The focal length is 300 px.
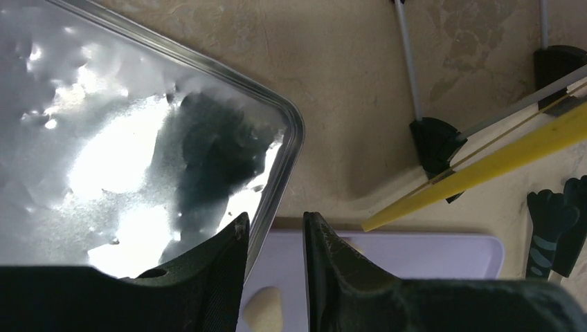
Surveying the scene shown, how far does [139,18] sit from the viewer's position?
0.507ft

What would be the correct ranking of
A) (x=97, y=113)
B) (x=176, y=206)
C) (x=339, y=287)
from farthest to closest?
(x=176, y=206)
(x=97, y=113)
(x=339, y=287)

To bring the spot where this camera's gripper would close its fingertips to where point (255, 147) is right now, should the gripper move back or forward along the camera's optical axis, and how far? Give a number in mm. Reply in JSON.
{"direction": "forward", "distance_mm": 42}

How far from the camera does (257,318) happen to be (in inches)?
8.33

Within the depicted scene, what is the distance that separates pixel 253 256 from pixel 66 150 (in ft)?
0.420

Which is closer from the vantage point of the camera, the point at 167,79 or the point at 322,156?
the point at 167,79

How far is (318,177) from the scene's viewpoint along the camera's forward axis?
0.218m

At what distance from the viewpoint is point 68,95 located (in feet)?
0.495

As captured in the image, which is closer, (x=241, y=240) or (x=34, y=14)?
(x=241, y=240)

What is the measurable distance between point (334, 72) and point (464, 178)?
13.3cm

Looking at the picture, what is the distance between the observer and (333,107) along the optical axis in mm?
209

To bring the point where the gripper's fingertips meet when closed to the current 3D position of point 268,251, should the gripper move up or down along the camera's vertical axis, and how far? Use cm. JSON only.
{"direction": "down", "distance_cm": 3.4}

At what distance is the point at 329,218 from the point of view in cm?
23.1

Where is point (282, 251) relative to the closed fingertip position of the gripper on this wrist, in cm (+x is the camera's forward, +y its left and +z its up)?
(7.0, 0.4, -3.6)

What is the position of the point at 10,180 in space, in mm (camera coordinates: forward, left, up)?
(151, 147, -6)

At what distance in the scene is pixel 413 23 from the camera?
0.217m

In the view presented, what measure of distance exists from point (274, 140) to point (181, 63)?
0.070m

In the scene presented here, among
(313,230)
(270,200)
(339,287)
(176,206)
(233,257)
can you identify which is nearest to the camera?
(339,287)

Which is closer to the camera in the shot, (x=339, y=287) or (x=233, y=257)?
(x=339, y=287)

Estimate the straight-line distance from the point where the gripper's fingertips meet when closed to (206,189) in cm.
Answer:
6.3

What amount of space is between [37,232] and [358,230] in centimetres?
21.0

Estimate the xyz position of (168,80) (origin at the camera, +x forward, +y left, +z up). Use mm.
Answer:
(166, 72, 49)

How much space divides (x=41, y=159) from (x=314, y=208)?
0.166 m

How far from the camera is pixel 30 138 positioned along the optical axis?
15.0 cm

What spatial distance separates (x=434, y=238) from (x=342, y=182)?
0.120 metres

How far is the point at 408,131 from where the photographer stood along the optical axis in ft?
0.787

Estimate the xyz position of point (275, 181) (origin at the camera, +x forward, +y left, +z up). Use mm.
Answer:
(201, 15, -9)
